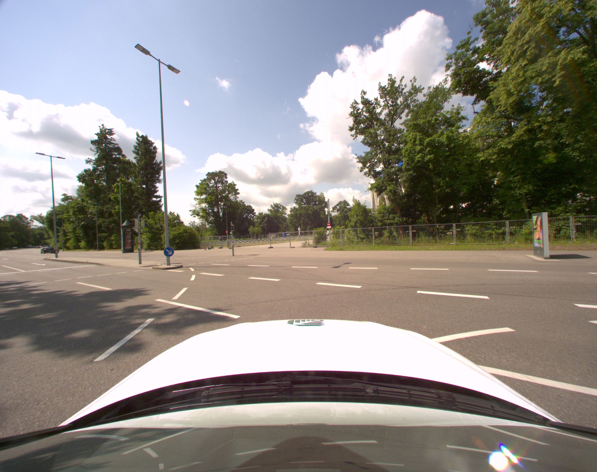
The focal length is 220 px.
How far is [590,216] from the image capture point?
674 inches

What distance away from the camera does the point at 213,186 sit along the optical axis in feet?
205

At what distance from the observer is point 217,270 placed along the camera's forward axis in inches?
445

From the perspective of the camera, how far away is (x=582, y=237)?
1594 cm

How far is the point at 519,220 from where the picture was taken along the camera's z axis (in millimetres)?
19403

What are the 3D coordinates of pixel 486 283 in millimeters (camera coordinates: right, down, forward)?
(5383, 1411, 6547)

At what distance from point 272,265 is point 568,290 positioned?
36.5 feet

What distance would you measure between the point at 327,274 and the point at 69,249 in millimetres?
102948

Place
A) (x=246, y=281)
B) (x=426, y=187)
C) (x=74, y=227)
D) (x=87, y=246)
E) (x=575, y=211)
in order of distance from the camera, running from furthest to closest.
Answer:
(x=74, y=227)
(x=87, y=246)
(x=426, y=187)
(x=575, y=211)
(x=246, y=281)

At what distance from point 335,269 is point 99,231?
6950 cm

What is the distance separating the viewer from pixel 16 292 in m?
7.65

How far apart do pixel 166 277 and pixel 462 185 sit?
23.5 meters

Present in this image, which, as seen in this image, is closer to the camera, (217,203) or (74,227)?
(217,203)

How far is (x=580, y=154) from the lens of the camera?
1624 cm

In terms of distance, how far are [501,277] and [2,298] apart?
52.1 ft

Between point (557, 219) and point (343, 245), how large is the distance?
17088 mm

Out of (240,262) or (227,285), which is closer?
(227,285)

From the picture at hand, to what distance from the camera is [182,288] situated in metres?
7.38

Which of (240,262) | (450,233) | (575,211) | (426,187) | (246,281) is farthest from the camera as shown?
(426,187)

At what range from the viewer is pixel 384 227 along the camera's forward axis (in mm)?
25051

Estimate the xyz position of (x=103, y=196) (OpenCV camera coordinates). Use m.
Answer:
(-45.76, -8.59, 51.25)

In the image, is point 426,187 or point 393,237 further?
point 426,187

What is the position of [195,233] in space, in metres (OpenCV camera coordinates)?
(-18.44, -0.19, 38.60)
